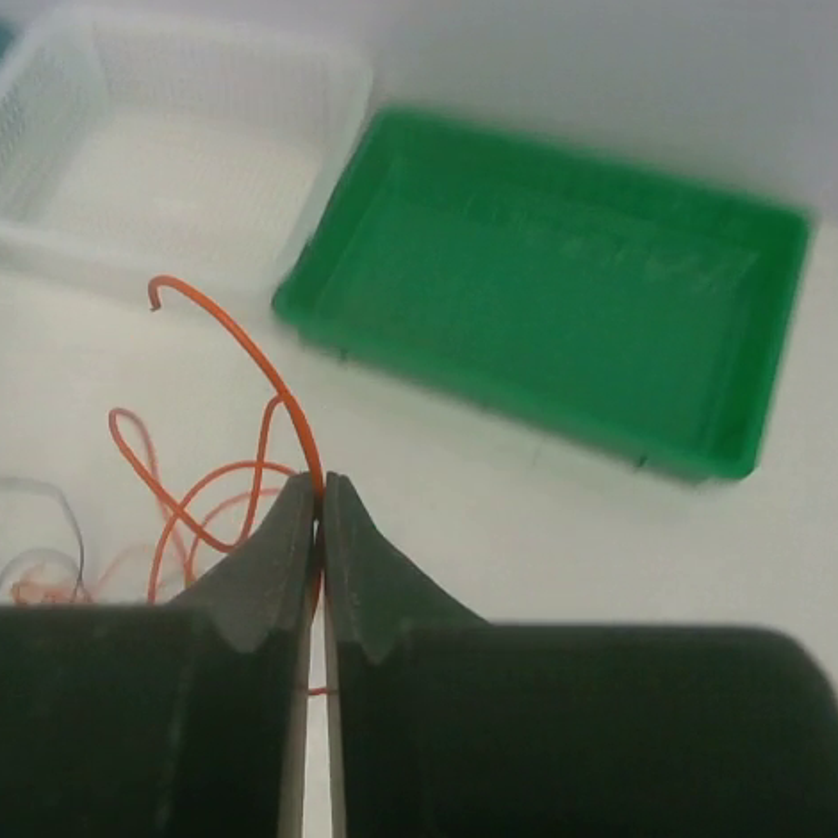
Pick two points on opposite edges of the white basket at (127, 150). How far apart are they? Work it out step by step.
Physical size ≈ 26.9 cm
Opposite edges: (105, 291), (180, 20)
Size in the image = √((180 - 105)² + (291 - 20)²) = 281 px
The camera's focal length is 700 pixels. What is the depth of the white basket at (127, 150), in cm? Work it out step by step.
Depth = focal length × physical size / size in the image = 700 × 26.9 / 281 = 67.0 cm
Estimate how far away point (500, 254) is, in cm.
65.0
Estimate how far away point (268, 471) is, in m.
0.580
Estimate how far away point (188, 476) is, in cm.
58.2
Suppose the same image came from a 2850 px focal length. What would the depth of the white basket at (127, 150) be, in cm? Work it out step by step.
Depth = focal length × physical size / size in the image = 2850 × 26.9 / 281 = 272.8 cm
